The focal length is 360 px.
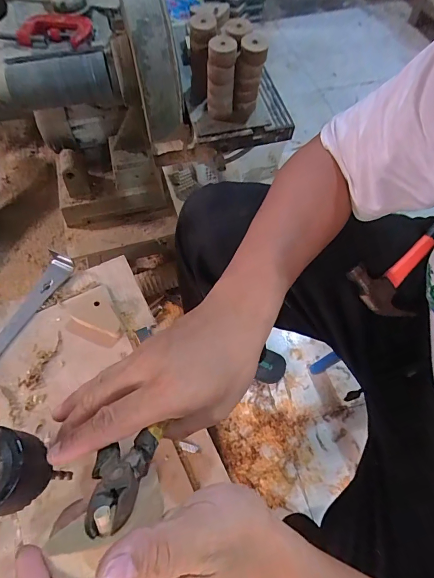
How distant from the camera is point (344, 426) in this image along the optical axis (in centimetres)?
84.3

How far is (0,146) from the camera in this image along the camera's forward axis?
1.282 metres

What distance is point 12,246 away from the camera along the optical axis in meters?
1.127

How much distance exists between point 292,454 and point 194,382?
2.245 feet

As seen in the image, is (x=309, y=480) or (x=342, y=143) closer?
(x=342, y=143)

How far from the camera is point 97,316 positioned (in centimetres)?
45.0

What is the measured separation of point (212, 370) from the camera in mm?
243

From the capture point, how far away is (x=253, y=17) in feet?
5.326

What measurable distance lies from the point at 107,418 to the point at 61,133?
72.8 centimetres

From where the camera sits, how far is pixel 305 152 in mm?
384

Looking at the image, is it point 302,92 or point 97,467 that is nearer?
point 97,467

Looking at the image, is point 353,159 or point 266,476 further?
point 266,476

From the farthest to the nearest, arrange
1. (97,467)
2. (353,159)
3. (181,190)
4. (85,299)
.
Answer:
(181,190) → (85,299) → (353,159) → (97,467)

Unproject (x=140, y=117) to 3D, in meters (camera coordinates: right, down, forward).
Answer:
(-0.145, -0.327, 0.679)

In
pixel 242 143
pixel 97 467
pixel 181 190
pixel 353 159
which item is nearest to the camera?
pixel 97 467

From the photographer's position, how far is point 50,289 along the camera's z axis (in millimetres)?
474

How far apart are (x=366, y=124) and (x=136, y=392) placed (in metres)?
0.299

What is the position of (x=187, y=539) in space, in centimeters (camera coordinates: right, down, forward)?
(-1.5, 12.4, 17.7)

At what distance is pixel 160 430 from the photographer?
0.235 m

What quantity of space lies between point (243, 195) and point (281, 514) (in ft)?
2.227

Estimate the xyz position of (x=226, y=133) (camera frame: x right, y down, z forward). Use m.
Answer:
(0.015, -0.238, 0.546)

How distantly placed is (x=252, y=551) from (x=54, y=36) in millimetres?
781

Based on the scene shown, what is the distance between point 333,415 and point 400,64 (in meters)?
1.539
